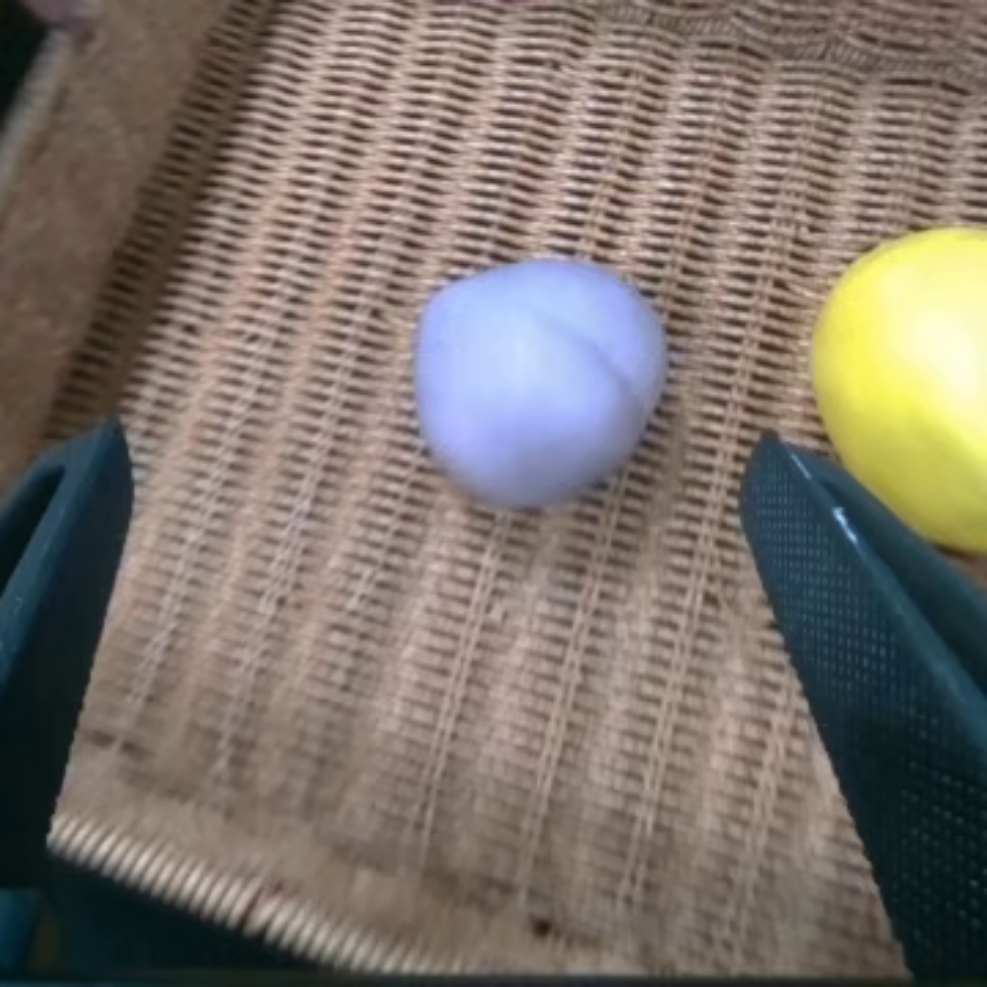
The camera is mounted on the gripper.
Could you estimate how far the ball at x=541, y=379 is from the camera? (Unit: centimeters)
Looks like 22.0 centimeters.
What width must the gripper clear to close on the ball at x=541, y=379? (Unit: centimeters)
It's about 6.4 centimeters across.
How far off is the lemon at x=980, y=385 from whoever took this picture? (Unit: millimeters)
Maybe 195 millimeters.
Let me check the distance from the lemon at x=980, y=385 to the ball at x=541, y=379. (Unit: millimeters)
About 96 millimeters apart.
